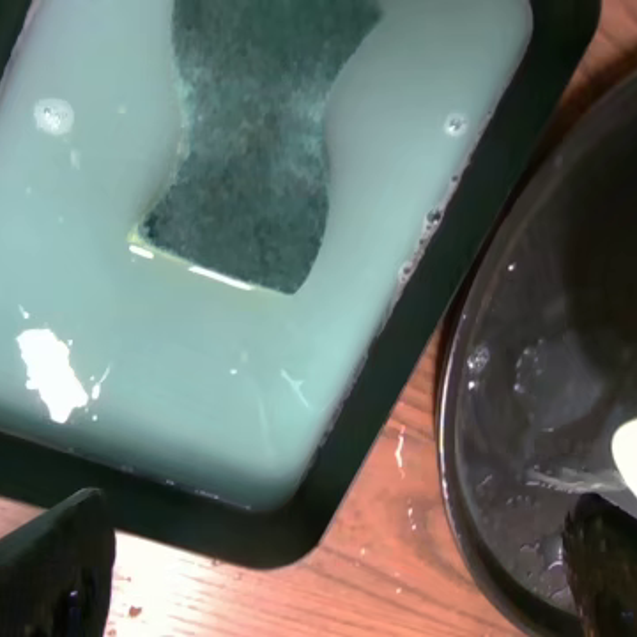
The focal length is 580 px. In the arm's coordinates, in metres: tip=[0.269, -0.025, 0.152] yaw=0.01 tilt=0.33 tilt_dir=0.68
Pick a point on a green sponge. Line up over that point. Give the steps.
Green sponge: at (257, 142)
Going straight down, the gripper lands at: (241, 307)
Gap right in the image ≈ 0.008 m
Gap up in the image ≈ 0.067 m
Image right, in the arm's axes = (cos(yaw), sin(yaw)) = (cos(0.01), sin(0.01)) = (1.000, 0.010)
Image up, in the arm's axes = (-sin(yaw), cos(yaw)) = (-0.010, 1.000)
Move = gap right · image right + gap up · image up = 0.008 · (1.000, 0.010) + 0.067 · (-0.010, 1.000) = (0.007, 0.067) m
New position = tip + move = (0.269, -0.025) + (0.007, 0.067) = (0.276, 0.042) m
Length of the move = √(0.007² + 0.067²) = 0.067 m
Already lined up (within 0.02 m)? 0.067 ≥ 0.02, so no
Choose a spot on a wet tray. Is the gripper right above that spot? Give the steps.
Wet tray: at (621, 299)
Going straight down, the gripper lands at: (241, 307)
Gap right in the image ≈ 0.188 m
Gap up in the image ≈ -0.005 m
Image right, in the arm's axes = (cos(yaw), sin(yaw)) = (cos(0.01), sin(0.01)) = (1.000, 0.010)
Image up, in the arm's axes = (-sin(yaw), cos(yaw)) = (-0.010, 1.000)
Move = gap right · image right + gap up · image up = 0.188 · (1.000, 0.010) + (-0.005) · (-0.010, 1.000) = (0.188, -0.003) m
New position = tip + move = (0.269, -0.025) + (0.188, -0.003) = (0.457, -0.028) m
Length of the move = √(0.188² + (-0.003)²) = 0.188 m
Lined up (within 0.02 m)? 0.188 ≥ 0.02, so no
